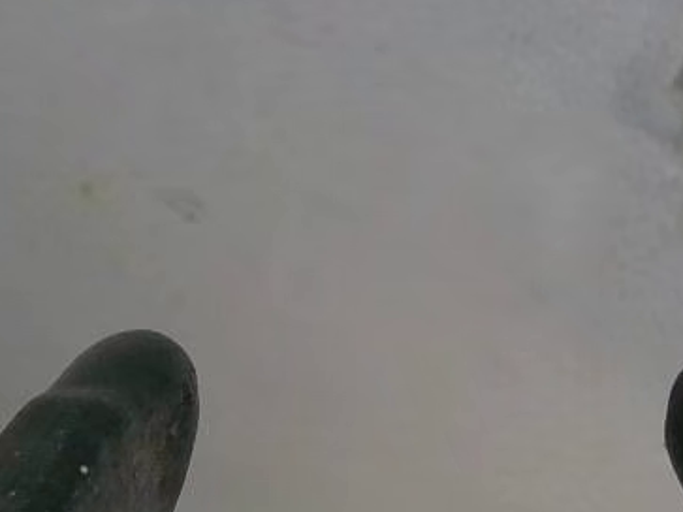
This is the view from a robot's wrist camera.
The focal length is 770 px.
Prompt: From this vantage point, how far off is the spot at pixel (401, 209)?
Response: The depth is 0.348 m.

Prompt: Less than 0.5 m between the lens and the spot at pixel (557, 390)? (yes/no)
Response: yes

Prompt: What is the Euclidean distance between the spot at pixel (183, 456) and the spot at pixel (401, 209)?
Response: They're about 0.259 m apart.

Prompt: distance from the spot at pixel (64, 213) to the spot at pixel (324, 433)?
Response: Close to 0.198 m.

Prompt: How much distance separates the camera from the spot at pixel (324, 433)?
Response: It's roughly 0.403 m from the lens.

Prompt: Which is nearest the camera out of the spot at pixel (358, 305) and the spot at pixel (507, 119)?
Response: The spot at pixel (507, 119) is closer.

